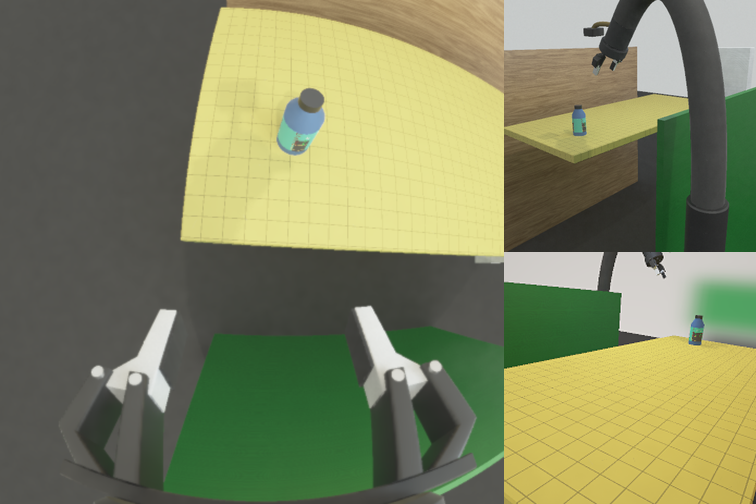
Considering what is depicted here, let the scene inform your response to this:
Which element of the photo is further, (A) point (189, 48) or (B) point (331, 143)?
(A) point (189, 48)

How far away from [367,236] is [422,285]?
1.053 meters

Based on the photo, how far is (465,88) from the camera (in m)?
0.410

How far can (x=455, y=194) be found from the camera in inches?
15.44

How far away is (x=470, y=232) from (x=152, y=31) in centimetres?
187.5

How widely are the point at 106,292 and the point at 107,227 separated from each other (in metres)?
0.301

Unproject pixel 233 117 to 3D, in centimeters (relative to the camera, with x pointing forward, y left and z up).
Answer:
(37.7, 3.1, 21.2)

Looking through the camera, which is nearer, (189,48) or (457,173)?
(457,173)

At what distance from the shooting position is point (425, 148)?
1.288 ft

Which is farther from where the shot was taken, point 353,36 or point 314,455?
point 353,36

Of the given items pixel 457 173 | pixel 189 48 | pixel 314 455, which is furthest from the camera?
pixel 189 48

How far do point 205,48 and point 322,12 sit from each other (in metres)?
0.927

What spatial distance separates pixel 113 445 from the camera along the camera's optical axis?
40.85 inches

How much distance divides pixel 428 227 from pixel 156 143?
1160 millimetres

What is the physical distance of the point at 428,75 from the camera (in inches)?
15.89

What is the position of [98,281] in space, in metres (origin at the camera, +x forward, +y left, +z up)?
(1.076, 0.717, -0.144)

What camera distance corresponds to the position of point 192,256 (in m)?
1.102

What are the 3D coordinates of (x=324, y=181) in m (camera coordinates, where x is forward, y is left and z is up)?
(0.380, -0.112, 0.108)

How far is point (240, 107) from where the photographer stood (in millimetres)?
378

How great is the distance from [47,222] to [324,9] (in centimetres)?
149.5

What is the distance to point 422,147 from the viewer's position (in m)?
0.392

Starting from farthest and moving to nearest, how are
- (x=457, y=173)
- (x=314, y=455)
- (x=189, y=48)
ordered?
(x=189, y=48)
(x=457, y=173)
(x=314, y=455)

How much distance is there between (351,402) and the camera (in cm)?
50.4
